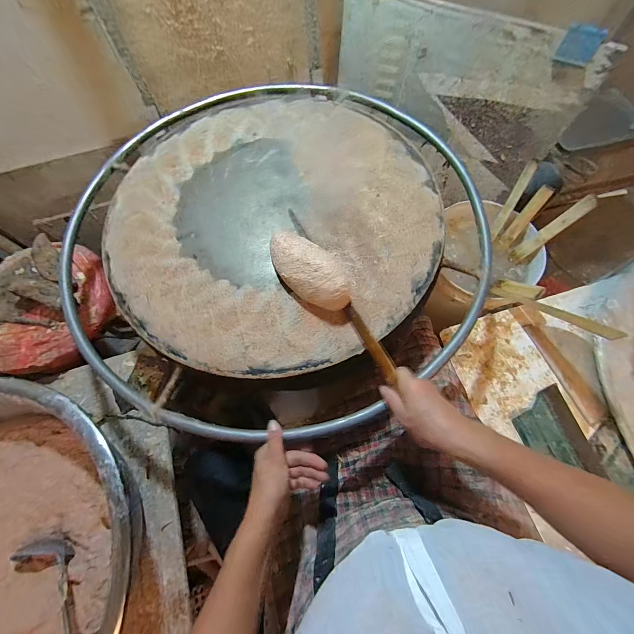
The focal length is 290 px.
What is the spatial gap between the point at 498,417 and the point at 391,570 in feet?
1.526

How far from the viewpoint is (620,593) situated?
0.221m

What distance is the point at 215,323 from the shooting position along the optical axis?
1.582 feet

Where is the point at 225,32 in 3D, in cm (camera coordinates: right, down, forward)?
(-22.4, -69.3, 70.8)

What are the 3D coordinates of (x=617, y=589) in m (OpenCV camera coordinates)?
(0.232, 0.210, 0.224)

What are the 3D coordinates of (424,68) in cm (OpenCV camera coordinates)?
(27.2, -63.2, 73.9)

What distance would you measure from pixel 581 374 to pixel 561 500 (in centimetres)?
46.1

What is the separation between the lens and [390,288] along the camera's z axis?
19.40 inches

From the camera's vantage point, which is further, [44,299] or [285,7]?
[285,7]

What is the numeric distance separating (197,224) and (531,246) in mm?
781

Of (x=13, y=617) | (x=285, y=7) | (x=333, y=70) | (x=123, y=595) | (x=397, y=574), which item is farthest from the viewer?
(x=333, y=70)

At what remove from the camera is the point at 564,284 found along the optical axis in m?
1.363

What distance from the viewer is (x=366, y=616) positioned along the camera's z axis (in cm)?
21.9

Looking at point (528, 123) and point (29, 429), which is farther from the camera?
point (528, 123)

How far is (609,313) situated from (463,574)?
2.228ft

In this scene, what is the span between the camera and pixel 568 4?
90.3 centimetres

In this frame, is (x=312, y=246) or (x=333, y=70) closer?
(x=312, y=246)

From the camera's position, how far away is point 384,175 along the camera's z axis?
22.82 inches

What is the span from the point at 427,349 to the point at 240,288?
1.251 ft

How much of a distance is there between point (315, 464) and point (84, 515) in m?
0.478

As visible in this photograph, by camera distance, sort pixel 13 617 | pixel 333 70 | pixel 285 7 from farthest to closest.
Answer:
pixel 333 70 → pixel 285 7 → pixel 13 617

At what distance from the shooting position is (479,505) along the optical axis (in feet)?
1.440

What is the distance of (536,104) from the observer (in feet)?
2.266
